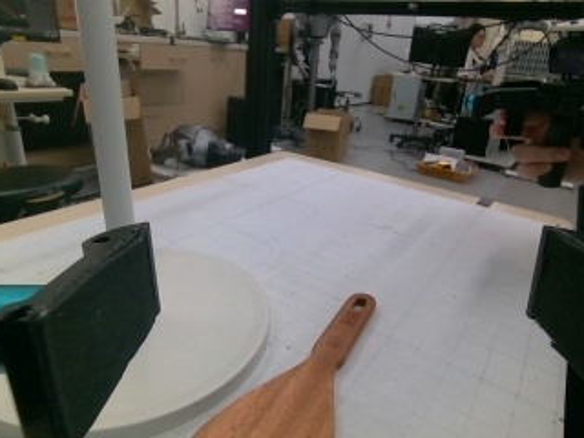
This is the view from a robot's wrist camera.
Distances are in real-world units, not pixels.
Query: Quick check: how far is the spot at pixel x=187, y=95 from the spot at pixel x=455, y=31?
Result: 8.0 feet.
Query: Quick check: how far is the spot at pixel x=70, y=146 from the spot at pixel x=17, y=48?
Result: 2.1 feet.
Query: Quick check: how far is the spot at pixel x=33, y=249 from the spot at pixel x=398, y=406?
Result: 1.2 feet.
